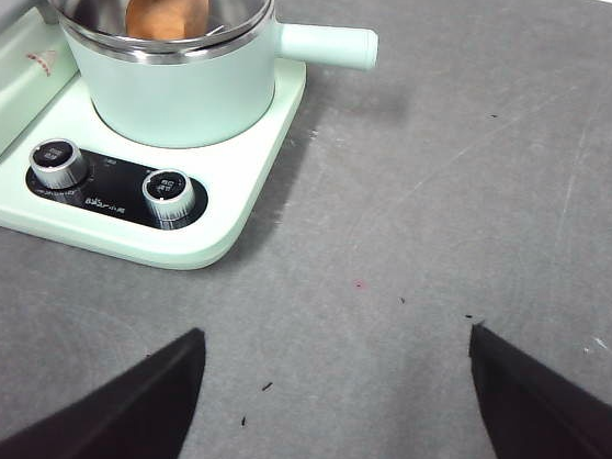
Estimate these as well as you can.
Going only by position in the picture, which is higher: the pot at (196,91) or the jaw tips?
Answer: the pot at (196,91)
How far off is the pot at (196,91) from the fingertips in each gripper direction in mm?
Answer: 99 left, 33 up and 258 forward
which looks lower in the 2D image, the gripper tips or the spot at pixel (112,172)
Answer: the gripper tips
